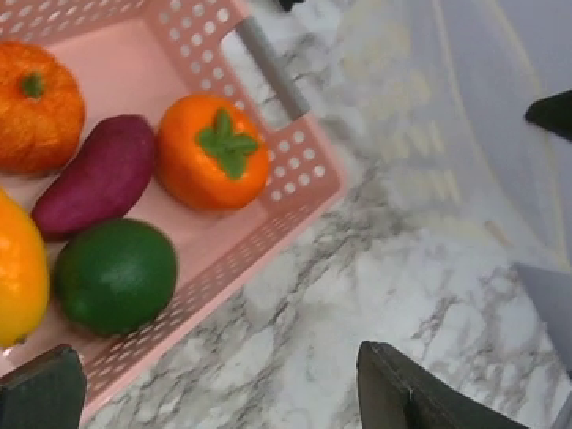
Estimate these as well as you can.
Question: What's the depth to the pink basket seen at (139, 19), in m? Answer in a sentence.
Answer: I'd say 0.480 m.

Question: does the green calyx seen at (230, 149) fall within 0.5 m of gripper tips
Write 1 for yes and 0 for no.
Answer: 1

Question: left or right for the pink basket
Tell me briefly.
Answer: My answer: left.

